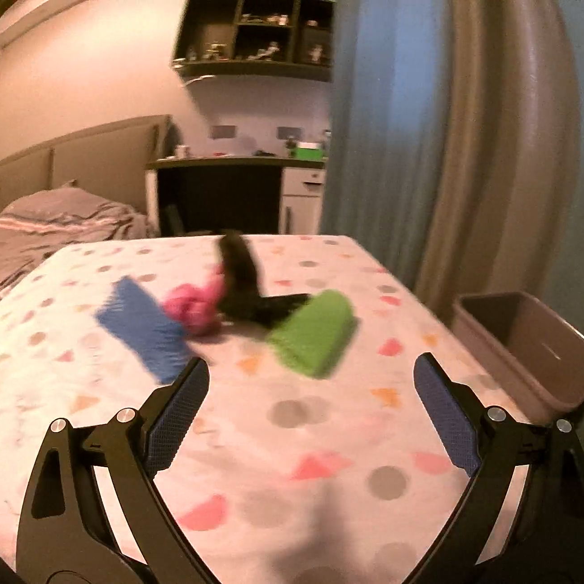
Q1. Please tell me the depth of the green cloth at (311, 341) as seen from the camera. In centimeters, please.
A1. Roughly 26.2 centimeters

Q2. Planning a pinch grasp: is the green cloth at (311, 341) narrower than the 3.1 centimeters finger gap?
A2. No

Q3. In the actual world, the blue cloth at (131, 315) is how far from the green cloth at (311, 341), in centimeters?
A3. Roughly 20.9 centimeters

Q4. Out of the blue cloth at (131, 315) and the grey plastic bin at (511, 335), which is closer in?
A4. The blue cloth

